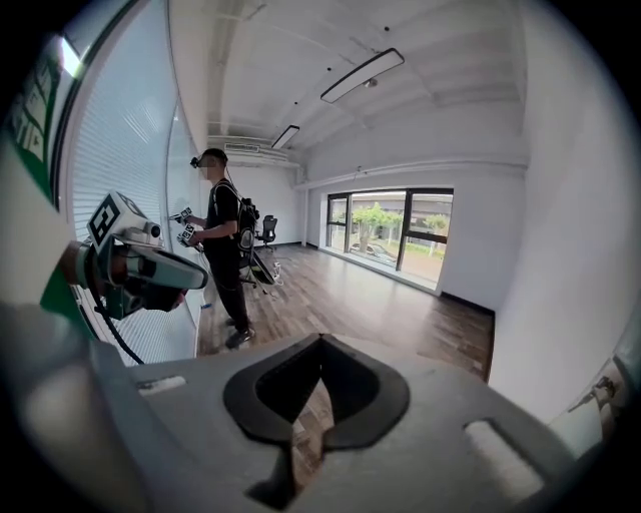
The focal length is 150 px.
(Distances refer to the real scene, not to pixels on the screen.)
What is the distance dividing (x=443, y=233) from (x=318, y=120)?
3.323m

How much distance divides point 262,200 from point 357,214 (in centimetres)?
282.0

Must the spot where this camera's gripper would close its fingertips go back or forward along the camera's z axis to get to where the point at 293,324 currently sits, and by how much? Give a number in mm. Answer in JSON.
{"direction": "forward", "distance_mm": 1414}

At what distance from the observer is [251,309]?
5.605ft

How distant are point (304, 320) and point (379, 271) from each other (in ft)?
6.400

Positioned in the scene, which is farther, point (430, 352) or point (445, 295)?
point (445, 295)

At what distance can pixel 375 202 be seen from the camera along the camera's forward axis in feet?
10.452

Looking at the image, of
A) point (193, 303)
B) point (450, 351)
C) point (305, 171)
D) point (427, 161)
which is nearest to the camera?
point (450, 351)

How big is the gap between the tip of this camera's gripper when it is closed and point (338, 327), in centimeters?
155.6

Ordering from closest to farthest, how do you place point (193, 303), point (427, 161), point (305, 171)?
point (193, 303), point (427, 161), point (305, 171)

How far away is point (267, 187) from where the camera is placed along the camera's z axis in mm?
4271

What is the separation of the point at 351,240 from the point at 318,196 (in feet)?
5.542

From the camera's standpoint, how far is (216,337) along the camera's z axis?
1189mm

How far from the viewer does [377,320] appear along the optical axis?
1.605m

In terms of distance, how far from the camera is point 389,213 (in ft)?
9.612

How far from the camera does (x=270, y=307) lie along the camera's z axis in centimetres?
178.7

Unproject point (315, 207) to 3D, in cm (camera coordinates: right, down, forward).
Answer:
(-22.5, -154.3, 458.9)

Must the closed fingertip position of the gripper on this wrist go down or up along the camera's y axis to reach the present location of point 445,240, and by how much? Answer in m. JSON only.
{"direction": "up", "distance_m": 0.317}

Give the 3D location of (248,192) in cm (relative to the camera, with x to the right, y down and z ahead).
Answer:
(-216.0, -187.7, 396.1)

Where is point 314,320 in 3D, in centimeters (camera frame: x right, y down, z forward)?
(-9.1, 69.3, 160.2)

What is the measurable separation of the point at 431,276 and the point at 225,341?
3054 mm

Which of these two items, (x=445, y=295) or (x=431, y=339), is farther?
(x=445, y=295)

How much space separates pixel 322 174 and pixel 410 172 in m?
2.478

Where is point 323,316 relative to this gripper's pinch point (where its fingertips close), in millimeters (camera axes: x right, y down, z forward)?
(4, 621, 1568)

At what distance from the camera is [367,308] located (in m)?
1.836

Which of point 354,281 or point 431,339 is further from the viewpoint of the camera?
point 354,281

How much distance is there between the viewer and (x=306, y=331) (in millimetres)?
1431
